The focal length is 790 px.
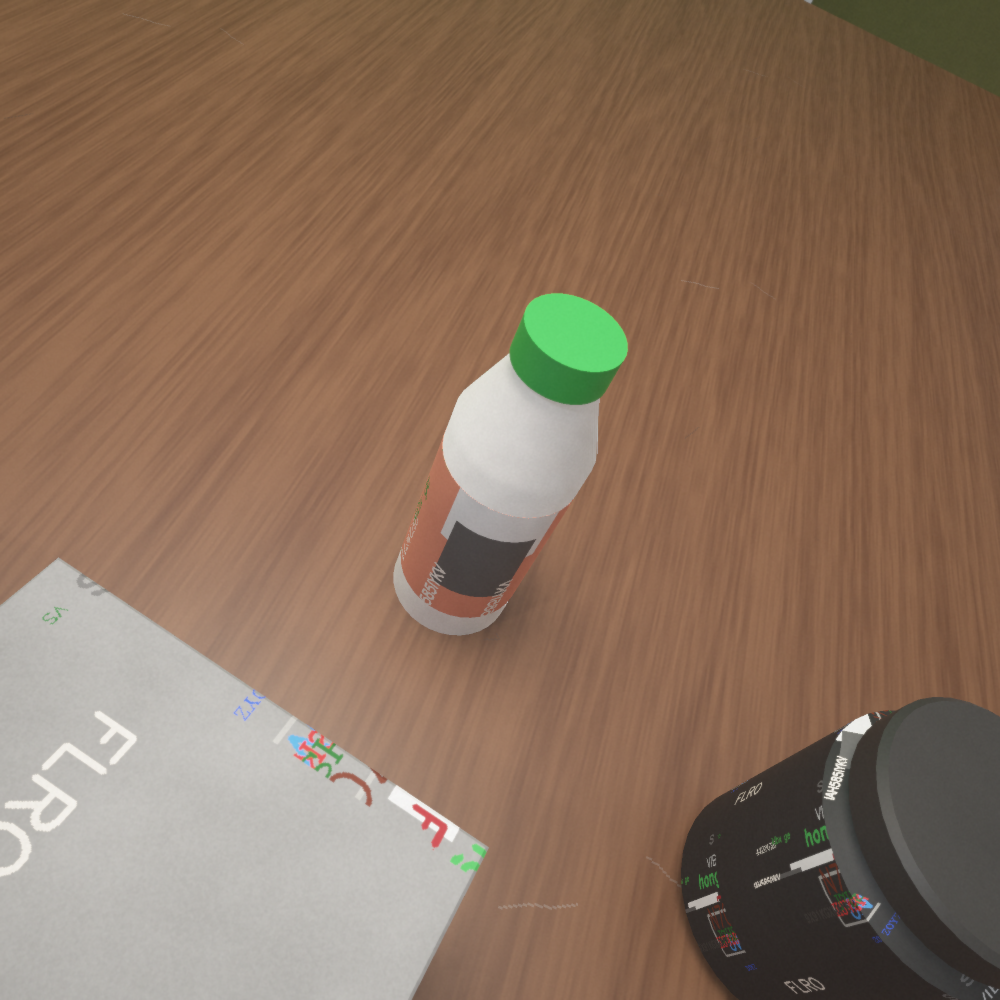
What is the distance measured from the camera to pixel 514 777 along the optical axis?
10.95 inches

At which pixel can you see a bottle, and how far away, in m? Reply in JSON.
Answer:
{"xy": [509, 466], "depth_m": 0.227}

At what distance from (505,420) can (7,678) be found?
5.29 inches

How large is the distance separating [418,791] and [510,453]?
4.83 inches

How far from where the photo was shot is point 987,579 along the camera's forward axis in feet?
1.372

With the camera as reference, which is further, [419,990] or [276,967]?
[419,990]

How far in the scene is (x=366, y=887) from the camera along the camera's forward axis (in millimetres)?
166

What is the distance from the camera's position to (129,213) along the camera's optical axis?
1.264ft

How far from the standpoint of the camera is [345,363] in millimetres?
370

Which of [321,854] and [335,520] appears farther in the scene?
[335,520]

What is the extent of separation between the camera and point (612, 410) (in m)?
0.407

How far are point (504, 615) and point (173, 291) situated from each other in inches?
8.47

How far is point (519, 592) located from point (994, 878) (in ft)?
0.600

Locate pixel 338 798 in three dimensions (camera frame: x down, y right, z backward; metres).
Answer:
(0.066, -0.036, -0.175)

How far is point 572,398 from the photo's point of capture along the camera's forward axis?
0.212 m

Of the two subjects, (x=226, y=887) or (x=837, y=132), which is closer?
(x=226, y=887)

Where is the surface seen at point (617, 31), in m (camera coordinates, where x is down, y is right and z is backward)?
(-0.422, 0.106, -0.708)

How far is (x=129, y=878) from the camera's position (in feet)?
0.507
